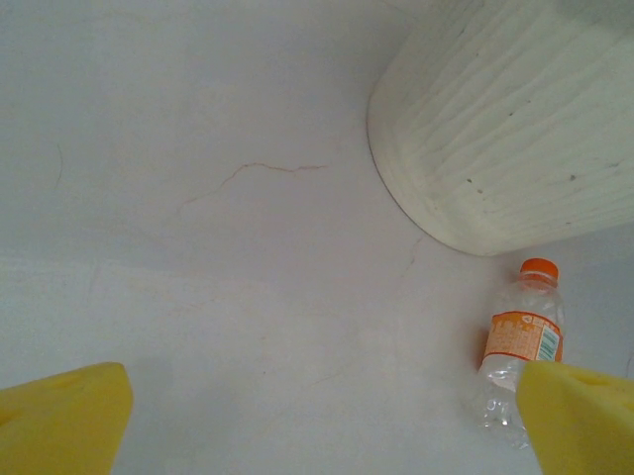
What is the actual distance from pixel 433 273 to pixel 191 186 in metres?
0.208

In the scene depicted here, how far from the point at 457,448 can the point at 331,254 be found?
0.572 feet

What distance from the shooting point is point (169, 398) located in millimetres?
230

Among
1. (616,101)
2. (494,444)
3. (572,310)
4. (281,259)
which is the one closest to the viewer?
(616,101)

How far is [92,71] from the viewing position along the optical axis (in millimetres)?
272

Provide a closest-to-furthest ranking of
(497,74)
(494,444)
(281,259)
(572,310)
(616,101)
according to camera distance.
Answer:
1. (616,101)
2. (497,74)
3. (281,259)
4. (494,444)
5. (572,310)

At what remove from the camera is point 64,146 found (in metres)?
0.250

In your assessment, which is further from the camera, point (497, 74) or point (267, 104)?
point (267, 104)

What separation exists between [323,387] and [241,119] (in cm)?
21.1

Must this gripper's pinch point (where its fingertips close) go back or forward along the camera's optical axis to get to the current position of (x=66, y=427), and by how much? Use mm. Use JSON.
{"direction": "back", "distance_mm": 21}

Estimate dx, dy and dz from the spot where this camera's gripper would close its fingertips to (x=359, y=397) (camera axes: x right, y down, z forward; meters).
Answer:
(0.028, 0.079, 0.181)

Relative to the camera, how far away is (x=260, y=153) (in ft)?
0.997

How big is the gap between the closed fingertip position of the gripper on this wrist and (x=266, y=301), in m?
0.181

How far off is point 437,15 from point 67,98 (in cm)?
26.5

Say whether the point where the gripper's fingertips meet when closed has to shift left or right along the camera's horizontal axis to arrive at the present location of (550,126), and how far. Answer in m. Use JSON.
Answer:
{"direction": "right", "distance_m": 0.132}

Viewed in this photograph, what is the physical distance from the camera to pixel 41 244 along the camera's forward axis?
22.8cm

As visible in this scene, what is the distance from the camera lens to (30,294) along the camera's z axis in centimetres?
21.9

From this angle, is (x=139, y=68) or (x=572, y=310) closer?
(x=139, y=68)

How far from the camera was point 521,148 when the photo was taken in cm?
24.3

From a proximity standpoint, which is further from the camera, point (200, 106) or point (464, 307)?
point (464, 307)

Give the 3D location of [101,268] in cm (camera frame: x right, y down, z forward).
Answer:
(-13.2, 1.9, 23.7)

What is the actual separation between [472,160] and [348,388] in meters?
0.182

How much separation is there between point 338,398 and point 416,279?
116 mm

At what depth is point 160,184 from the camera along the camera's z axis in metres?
0.267

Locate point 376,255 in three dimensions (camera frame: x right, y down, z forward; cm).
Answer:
(4.8, 1.5, 31.7)

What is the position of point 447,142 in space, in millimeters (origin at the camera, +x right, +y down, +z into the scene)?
(93, -68, 279)

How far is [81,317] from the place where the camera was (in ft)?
0.740
